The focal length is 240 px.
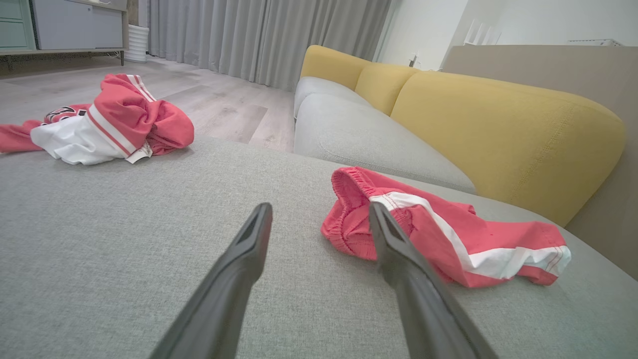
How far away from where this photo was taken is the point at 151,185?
0.268m

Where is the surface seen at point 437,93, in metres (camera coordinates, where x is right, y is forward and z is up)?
(0.584, 1.199, 0.482)

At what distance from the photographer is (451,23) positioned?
5.670ft

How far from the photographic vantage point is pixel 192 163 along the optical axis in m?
0.331

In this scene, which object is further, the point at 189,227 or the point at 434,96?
the point at 434,96

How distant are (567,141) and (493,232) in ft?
1.958

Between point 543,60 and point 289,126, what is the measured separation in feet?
5.139

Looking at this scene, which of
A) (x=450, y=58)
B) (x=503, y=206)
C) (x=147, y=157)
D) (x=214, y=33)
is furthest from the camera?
(x=214, y=33)

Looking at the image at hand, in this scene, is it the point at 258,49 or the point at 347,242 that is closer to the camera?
the point at 347,242

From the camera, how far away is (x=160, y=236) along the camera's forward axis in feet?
0.697

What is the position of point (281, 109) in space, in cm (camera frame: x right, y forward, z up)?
(-37.9, 243.1, 81.4)

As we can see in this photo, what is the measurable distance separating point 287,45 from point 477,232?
12.271 feet

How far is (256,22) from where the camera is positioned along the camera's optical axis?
3191 mm

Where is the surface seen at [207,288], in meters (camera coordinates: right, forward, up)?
(-0.031, 0.066, -0.027)

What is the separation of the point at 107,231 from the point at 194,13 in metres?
4.004

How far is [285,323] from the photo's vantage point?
18.1cm

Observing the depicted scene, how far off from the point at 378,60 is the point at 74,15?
9.925ft

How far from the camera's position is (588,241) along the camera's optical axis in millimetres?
731

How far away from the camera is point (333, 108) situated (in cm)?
112.5

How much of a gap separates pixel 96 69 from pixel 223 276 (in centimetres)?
288.8

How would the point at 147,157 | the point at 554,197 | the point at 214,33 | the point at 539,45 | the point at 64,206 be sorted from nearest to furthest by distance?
1. the point at 64,206
2. the point at 147,157
3. the point at 554,197
4. the point at 539,45
5. the point at 214,33

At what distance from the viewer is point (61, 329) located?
13.9 cm

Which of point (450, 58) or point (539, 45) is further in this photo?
point (450, 58)
